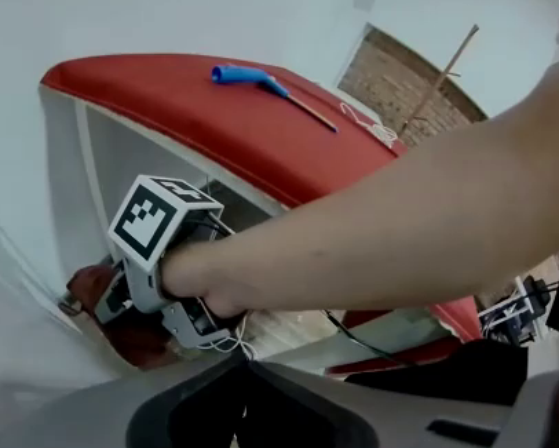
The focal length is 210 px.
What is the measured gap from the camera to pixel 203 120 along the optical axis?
0.22 metres

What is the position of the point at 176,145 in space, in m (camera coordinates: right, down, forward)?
(-0.120, -0.100, 0.232)

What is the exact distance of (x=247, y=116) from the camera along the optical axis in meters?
0.27

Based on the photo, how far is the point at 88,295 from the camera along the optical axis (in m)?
0.18

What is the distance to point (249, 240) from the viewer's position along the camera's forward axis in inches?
5.93

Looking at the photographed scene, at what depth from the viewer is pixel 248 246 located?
5.86 inches

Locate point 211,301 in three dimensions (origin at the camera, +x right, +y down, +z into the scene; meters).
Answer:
(-0.060, 0.068, 0.168)

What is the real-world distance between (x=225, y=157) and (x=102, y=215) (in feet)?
1.72

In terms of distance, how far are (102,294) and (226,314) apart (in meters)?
0.16

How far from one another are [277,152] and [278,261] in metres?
0.14

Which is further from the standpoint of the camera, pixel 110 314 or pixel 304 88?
pixel 304 88

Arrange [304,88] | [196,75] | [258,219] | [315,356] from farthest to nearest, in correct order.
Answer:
[258,219] → [304,88] → [315,356] → [196,75]

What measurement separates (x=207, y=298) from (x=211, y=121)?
188mm

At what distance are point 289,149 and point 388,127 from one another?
2.13 m

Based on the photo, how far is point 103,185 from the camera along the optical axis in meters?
0.42

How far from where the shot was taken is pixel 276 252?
138 millimetres

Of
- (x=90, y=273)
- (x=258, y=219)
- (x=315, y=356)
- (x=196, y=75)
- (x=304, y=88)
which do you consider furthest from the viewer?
(x=258, y=219)

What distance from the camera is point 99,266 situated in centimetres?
20.1

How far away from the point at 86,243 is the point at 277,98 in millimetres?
690

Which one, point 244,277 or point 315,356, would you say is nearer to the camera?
point 244,277

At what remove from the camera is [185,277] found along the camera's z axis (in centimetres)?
15.3

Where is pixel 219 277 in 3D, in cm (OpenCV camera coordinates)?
(-4.7, 4.2, 15.4)

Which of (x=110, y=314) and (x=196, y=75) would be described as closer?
(x=110, y=314)
